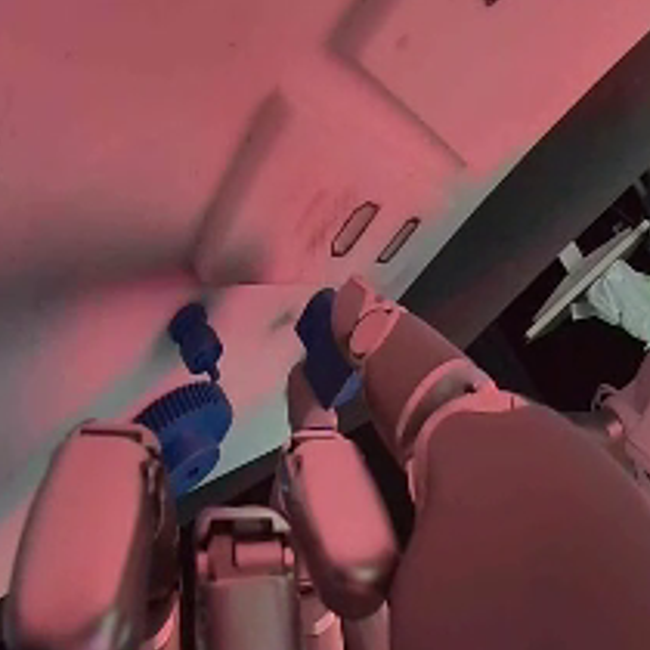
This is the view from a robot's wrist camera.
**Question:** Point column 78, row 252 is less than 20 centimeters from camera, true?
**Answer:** Yes.

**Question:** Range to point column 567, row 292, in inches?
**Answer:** 55.4 inches.

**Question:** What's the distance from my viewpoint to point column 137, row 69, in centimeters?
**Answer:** 7.7 centimeters.

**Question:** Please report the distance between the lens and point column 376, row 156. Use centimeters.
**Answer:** 13.9 centimeters.

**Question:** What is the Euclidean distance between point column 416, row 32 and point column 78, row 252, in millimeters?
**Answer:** 93 millimeters.

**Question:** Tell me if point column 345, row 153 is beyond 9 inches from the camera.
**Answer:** No.

